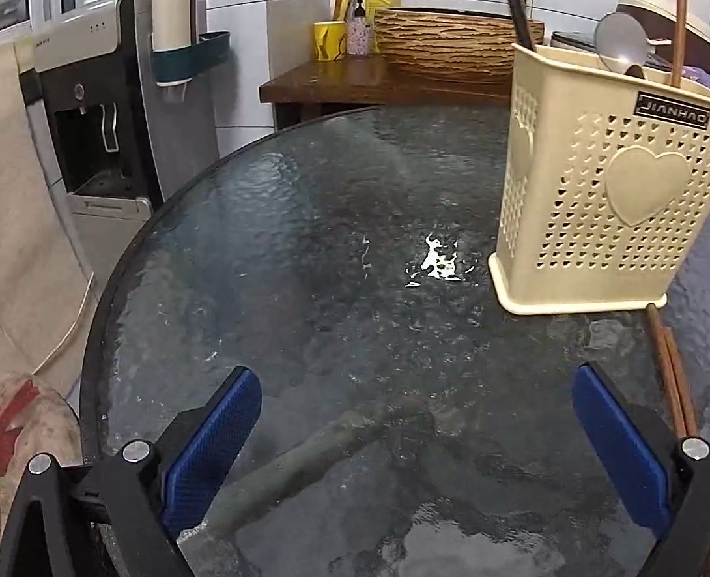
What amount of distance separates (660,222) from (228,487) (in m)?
0.274

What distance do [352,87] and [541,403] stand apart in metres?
0.682

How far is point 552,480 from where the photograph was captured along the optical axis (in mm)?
156

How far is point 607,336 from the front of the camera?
0.712ft

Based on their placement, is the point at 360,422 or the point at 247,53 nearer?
the point at 360,422

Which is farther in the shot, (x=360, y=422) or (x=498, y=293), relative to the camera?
(x=498, y=293)

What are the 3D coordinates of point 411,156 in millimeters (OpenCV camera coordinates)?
(61, -146, 424)

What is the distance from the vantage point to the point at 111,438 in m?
0.184

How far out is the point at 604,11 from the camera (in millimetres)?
756

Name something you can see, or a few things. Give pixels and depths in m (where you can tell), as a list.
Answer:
- metal spoon (617, 40): 0.162 m
- cream perforated utensil holder (608, 199): 0.176 m
- water dispenser (93, 108)
- wooden counter (380, 75): 0.758 m
- round glass table (321, 232)

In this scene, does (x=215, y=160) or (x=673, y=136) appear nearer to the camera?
(x=673, y=136)

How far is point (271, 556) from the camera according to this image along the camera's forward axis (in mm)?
143

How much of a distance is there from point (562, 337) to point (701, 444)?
17.4cm

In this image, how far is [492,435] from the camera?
18.0cm

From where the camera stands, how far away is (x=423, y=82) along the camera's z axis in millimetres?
696

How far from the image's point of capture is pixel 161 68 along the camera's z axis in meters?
0.590

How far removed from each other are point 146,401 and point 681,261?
347 millimetres

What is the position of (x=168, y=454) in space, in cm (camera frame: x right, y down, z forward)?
(-4.2, 3.6, 7.5)
